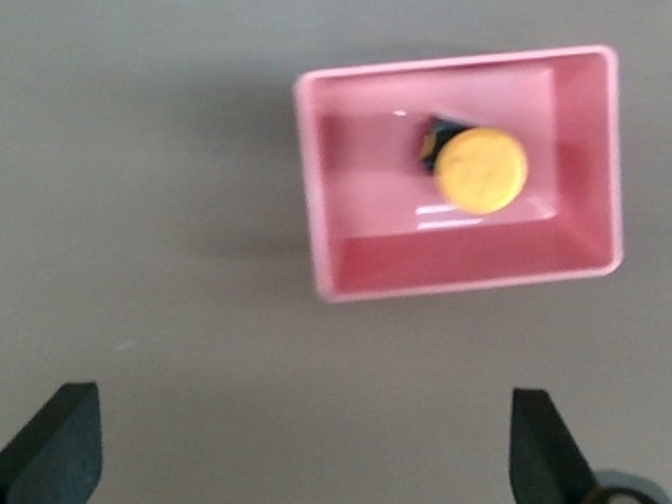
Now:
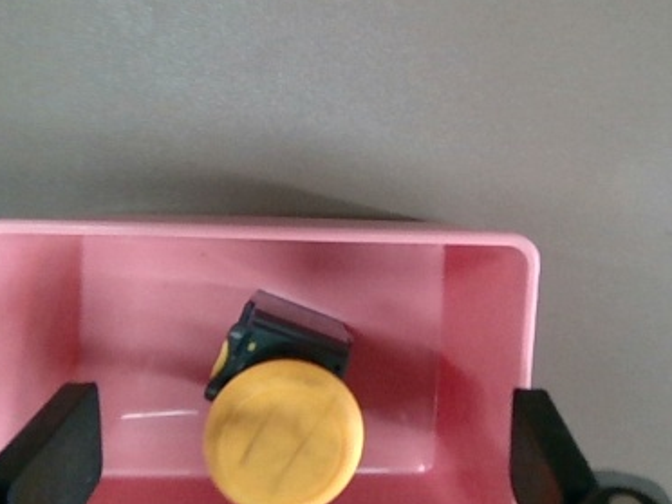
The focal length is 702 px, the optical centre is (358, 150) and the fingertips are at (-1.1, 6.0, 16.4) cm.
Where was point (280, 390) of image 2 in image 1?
[475, 142]
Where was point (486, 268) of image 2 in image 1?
[582, 72]
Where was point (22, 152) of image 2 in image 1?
[281, 43]
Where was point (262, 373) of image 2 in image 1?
[463, 136]
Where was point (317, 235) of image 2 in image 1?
[476, 59]
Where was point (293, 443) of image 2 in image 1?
[486, 170]
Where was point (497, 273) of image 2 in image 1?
[589, 73]
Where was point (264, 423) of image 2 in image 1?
[469, 161]
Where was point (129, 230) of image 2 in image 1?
[374, 69]
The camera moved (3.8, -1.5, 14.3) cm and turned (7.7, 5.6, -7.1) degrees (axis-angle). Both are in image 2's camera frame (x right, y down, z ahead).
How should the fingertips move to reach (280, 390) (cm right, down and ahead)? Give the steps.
In image 1: (475, 142)
Lens distortion: small
Corrected for the turn = (475, 142) rotated by (-7.7, -5.6, 7.1) degrees = (400, 246)
Shift in y = 246 - 390 = -144 px
Pixels from centre = 246 - 150 = 96 px
Depth = (focal length · move down - pixels from centre · move ahead) / shift = (702 · (-1.5) - 96 · 14.3) / (-144) = (-1053 - 1372.8) / (-144) = -2425.8 / (-144) = 16.8 cm
Right of the camera = (x - centre x) · depth / focal length = (280 - 358) · 16.8 / 702 = -1.9 cm
Down from the camera = (y - centre y) · depth / focal length = (390 - 150) · 16.8 / 702 = 5.7 cm
From the fingertips = (right, down, depth) - fingertips = (-1.9, 5.7, 16.8) - (-1.1, 6.0, 16.4) = (-0.8, -0.3, 0.4) cm
Between the fingers? yes
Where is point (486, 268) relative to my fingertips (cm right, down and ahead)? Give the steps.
In image 1: (582, 72)
Lens distortion: small
Corrected for the turn = (582, 72) rotated by (-7.7, -5.6, 7.1) degrees = (510, 191)
Shift in y = 191 - 268 = -77 px
Pixels from centre = 191 - 150 = 41 px
Depth = (focal length · move down - pixels from centre · move ahead) / shift = (702 · (-1.5) - 41 · 14.3) / (-77) = (-1053 - 586.3) / (-77) = -1639.3 / (-77) = 21.3 cm
Right of the camera = (x - centre x) · depth / focal length = (486 - 358) · 21.3 / 702 = 3.9 cm
Down from the camera = (y - centre y) · depth / focal length = (268 - 150) · 21.3 / 702 = 3.6 cm
From the fingertips = (right, down, depth) - fingertips = (3.9, 3.6, 21.3) - (-1.1, 6.0, 16.4) = (5.0, -2.4, 4.9) cm
Between the fingers? no
